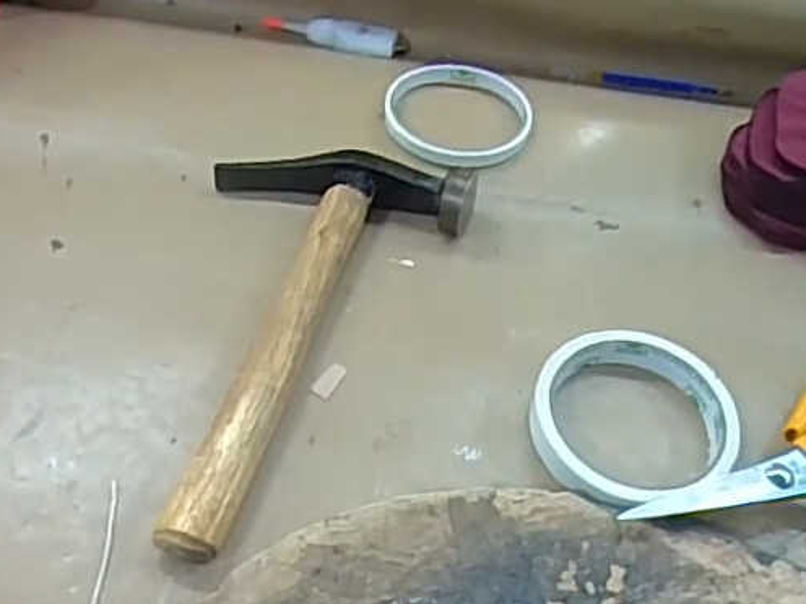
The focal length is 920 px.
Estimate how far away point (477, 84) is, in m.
0.526
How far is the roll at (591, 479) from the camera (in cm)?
41.5
